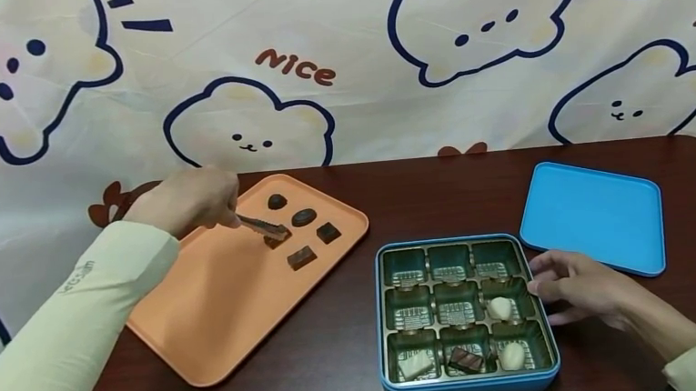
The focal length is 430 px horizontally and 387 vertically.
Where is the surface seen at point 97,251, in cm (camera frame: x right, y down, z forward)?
(-20.4, 4.9, 39.8)

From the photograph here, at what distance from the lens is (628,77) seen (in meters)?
0.590

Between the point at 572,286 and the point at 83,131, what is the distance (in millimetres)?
656

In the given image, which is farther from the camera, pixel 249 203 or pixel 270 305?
pixel 249 203

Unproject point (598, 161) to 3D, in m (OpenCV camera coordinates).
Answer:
(0.416, -0.060, 0.677)

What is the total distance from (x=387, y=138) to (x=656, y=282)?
0.435m

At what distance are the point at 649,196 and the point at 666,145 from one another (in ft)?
0.597

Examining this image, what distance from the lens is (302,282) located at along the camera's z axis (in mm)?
608

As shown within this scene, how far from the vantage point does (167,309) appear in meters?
0.605

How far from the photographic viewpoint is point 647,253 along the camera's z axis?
0.537m

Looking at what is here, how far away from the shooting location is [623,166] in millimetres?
654

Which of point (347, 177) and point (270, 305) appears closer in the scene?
point (270, 305)

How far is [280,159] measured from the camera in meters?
0.736

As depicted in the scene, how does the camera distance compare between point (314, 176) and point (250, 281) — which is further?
point (314, 176)

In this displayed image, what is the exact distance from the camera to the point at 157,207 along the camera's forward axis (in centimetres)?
44.1

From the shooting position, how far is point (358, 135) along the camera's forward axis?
692 mm

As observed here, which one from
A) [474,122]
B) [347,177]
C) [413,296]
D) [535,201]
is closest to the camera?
[413,296]

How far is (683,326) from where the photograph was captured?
35.2 cm

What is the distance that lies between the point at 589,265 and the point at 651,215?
0.222m

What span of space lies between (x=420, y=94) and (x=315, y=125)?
0.564 feet

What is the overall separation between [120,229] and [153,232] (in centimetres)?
2.6

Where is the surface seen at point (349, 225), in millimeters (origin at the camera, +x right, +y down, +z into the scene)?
(4, 47, 644)

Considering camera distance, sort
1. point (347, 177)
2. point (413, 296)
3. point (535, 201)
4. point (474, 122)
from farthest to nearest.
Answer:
point (347, 177) > point (474, 122) > point (535, 201) > point (413, 296)
